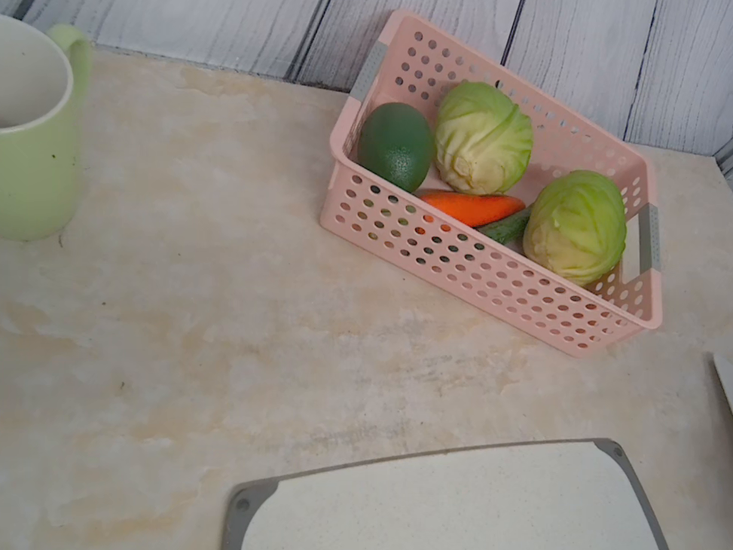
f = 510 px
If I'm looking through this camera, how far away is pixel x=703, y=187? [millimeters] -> 685 mm
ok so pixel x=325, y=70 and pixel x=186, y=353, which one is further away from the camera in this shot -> pixel x=325, y=70
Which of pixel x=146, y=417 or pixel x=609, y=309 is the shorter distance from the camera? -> pixel x=146, y=417
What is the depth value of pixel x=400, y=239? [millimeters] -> 396 mm
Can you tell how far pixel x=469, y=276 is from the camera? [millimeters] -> 405 mm
